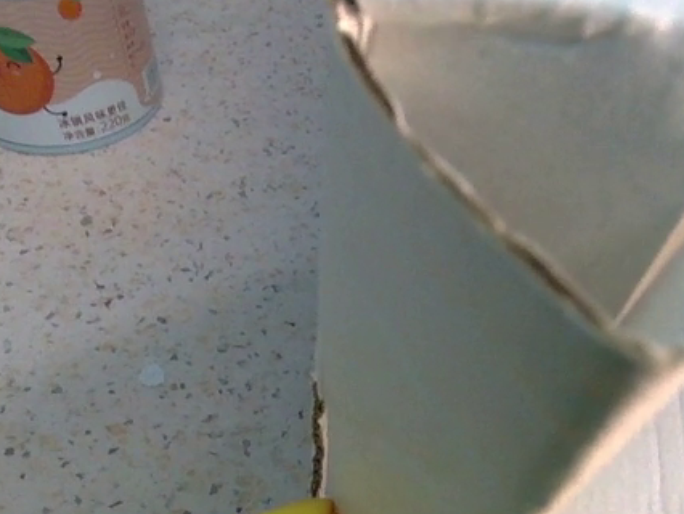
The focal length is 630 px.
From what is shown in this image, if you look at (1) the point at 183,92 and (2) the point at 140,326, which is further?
(1) the point at 183,92

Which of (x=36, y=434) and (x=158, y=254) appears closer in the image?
(x=36, y=434)

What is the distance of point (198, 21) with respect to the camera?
32.2 cm

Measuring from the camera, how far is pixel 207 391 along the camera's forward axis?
0.585 ft

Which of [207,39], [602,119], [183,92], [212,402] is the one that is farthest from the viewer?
[207,39]

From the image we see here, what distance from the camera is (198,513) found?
0.504 ft

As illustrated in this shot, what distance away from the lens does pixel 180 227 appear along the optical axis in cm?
22.3

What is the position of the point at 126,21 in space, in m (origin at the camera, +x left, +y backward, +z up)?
(0.076, -0.234, 0.083)

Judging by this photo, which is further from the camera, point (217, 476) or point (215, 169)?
point (215, 169)

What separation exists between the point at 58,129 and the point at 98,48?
1.34 inches

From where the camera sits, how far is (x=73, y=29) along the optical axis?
0.219 meters

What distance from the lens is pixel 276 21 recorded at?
0.324 meters

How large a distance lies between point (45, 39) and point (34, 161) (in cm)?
4.9

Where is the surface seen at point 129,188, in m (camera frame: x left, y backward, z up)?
(0.077, -0.236, 0.024)

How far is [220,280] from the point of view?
0.678ft

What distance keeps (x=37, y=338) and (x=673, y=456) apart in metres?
0.188

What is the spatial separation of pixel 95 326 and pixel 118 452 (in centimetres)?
4.4

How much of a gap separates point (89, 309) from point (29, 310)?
0.69 inches

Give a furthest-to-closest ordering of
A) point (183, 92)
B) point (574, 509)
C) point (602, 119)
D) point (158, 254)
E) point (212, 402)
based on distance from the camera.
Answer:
point (183, 92) > point (158, 254) > point (212, 402) > point (574, 509) > point (602, 119)

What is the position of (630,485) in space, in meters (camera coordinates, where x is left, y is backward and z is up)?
(-0.078, -0.160, -0.062)

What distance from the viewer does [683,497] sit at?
15.8cm

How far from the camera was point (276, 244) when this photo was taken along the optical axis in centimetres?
21.8

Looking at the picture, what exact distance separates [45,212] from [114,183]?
26 mm
